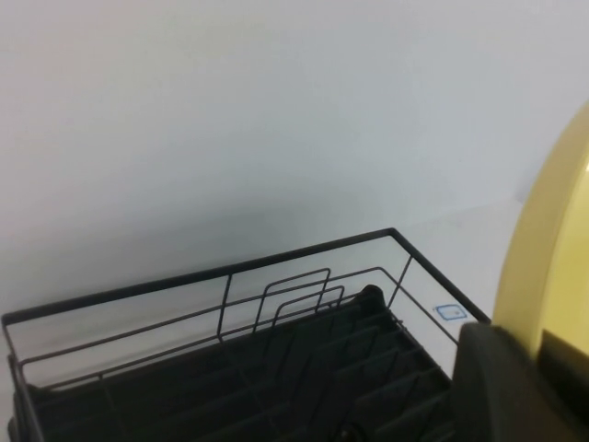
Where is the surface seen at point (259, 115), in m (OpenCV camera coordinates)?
(-0.030, -0.110, 0.542)

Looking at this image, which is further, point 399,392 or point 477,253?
point 477,253

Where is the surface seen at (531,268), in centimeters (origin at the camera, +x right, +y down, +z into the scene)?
(4.6, 0.8, 10.8)

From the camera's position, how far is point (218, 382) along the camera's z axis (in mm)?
570

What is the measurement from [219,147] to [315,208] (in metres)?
0.183

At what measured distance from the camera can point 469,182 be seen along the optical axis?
32.61 inches

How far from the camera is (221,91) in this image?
1.644ft

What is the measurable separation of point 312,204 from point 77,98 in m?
0.317

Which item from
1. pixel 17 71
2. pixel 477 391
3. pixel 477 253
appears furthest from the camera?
pixel 477 253

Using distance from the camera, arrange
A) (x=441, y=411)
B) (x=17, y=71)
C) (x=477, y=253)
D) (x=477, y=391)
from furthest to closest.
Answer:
1. (x=477, y=253)
2. (x=441, y=411)
3. (x=17, y=71)
4. (x=477, y=391)

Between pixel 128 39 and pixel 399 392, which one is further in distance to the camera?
pixel 399 392

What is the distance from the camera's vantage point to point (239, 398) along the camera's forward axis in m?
0.557

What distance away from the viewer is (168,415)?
0.530 metres

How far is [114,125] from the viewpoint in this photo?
46.7 centimetres

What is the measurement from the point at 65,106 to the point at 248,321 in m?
0.320

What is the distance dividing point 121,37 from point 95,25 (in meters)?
0.021

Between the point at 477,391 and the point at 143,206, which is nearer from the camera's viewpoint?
the point at 477,391

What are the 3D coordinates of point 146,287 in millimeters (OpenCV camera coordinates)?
(-139, 58, 539)

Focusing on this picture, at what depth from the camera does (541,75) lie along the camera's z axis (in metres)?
0.742

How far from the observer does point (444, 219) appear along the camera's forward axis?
0.880 metres

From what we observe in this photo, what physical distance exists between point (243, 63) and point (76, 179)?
17.7 centimetres

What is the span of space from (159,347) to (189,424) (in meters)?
0.104

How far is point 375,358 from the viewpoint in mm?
613
